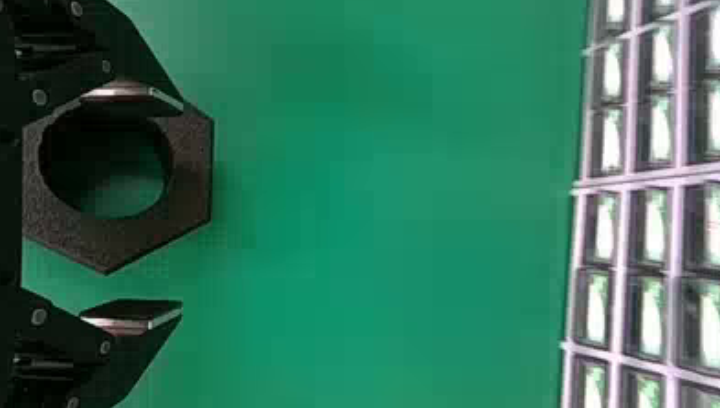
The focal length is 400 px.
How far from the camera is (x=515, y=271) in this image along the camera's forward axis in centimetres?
38.2

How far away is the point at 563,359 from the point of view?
39.7cm

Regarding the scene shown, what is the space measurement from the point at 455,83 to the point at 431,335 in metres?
0.229

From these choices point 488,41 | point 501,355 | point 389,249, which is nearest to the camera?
point 389,249

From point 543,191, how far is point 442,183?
13.1cm

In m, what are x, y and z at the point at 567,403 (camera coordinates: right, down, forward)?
(0.202, 0.195, 0.382)

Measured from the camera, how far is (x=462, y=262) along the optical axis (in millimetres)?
354

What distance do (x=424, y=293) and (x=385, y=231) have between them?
0.064 metres

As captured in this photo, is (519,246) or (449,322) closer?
(449,322)

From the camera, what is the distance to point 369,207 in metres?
0.321

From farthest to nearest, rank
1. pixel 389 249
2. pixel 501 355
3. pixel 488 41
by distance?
pixel 488 41
pixel 501 355
pixel 389 249

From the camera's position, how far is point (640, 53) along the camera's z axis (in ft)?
1.333

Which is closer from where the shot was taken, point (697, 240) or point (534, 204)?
point (697, 240)

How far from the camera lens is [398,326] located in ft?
1.062

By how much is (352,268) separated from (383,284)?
0.031 meters

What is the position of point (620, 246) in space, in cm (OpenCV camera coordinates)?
(24.6, 4.0, 37.4)

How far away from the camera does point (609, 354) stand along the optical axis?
361 mm

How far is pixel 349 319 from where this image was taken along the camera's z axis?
1.007 feet

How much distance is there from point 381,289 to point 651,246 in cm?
24.6

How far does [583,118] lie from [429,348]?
0.318m

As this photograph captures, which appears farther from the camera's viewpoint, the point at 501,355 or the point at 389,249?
the point at 501,355

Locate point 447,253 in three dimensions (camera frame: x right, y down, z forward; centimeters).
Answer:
(7.7, 4.3, 34.7)

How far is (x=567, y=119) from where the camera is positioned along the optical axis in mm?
439
